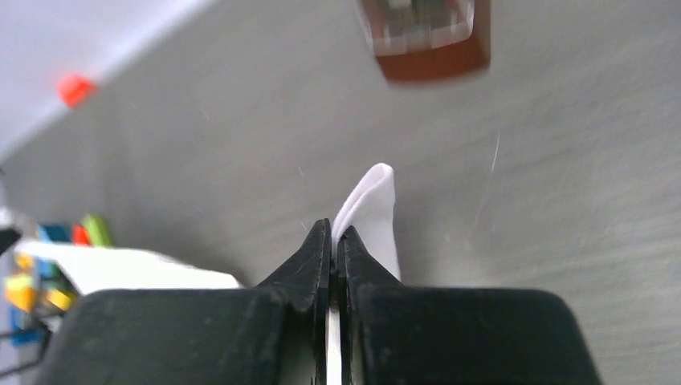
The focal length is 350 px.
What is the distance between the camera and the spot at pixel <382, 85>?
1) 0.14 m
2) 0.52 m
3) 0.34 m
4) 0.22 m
3

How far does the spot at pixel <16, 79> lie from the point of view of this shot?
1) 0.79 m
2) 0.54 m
2

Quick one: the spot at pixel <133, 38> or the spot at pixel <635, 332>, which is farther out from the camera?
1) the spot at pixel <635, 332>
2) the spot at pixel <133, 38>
2

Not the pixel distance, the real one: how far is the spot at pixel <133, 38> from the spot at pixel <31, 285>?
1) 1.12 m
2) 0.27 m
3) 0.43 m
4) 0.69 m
3

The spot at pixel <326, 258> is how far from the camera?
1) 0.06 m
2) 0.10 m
2

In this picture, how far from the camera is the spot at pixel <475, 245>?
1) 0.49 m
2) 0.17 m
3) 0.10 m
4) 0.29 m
4

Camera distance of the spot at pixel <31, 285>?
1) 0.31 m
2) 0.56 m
2

